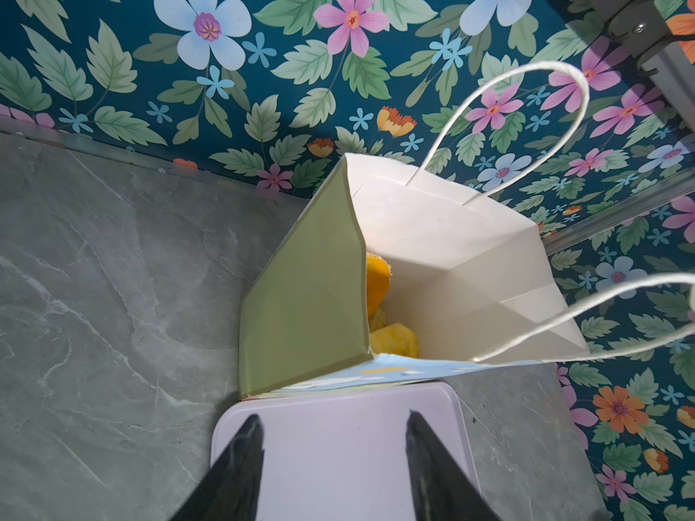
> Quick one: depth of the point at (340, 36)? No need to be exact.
Approximately 32 cm.
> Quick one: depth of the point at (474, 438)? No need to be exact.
Approximately 49 cm.
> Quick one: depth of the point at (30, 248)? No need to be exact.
Approximately 29 cm.
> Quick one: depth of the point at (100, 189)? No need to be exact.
Approximately 34 cm.
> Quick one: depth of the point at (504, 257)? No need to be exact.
Approximately 29 cm.
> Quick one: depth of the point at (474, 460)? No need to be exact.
Approximately 47 cm.
